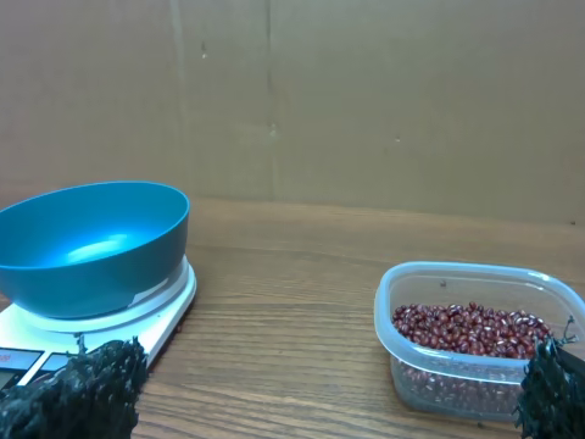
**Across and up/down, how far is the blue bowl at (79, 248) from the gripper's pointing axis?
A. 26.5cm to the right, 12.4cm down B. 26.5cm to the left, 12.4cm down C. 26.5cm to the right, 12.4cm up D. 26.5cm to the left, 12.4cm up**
B

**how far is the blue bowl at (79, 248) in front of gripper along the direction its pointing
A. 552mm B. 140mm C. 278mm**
C

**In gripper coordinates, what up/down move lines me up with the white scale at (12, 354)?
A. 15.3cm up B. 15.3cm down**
B

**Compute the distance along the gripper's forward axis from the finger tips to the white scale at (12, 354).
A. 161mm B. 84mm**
A

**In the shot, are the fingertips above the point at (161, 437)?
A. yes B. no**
A

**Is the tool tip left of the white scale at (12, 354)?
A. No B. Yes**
A

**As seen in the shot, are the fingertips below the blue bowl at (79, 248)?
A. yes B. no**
A

